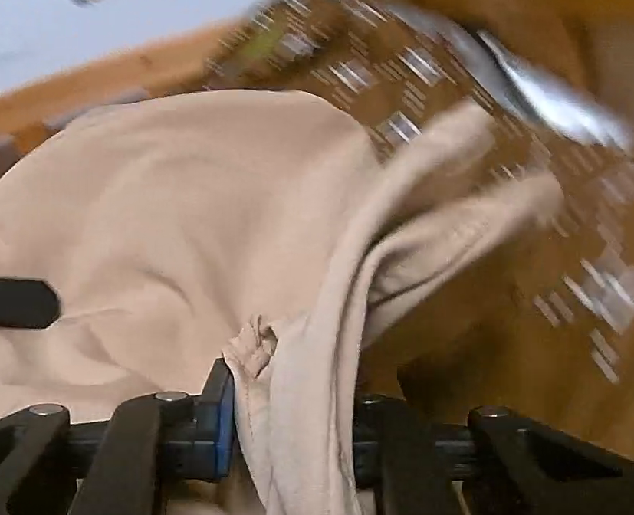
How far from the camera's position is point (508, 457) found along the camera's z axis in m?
0.08

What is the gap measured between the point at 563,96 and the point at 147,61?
0.50 m

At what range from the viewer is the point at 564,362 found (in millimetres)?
224

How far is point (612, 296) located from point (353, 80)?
374mm

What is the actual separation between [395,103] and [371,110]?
0.075 ft

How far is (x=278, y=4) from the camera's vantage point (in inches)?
24.93

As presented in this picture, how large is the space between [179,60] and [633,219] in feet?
1.96

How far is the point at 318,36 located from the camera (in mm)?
564

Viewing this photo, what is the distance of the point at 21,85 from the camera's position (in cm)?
70.7

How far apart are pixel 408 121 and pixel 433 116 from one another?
0.02 meters

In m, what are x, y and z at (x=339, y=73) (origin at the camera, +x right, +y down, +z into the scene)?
(0.023, -0.180, 0.545)

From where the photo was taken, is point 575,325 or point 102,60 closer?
point 575,325

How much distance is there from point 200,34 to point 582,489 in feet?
2.34

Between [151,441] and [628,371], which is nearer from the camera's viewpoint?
[151,441]

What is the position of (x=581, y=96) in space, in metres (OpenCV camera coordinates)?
(0.216, -0.127, 0.418)

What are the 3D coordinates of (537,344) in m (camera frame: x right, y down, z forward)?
(0.099, 0.039, 0.242)

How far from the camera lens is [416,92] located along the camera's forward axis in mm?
488

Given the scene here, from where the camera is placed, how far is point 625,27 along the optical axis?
0.38 m

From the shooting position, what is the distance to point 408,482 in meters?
0.07

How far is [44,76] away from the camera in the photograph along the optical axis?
2.170ft

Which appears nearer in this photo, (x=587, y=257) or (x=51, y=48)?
(x=587, y=257)

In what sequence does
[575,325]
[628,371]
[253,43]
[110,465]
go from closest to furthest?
[110,465], [628,371], [575,325], [253,43]

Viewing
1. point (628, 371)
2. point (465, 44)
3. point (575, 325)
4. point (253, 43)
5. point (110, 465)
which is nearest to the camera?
point (110, 465)
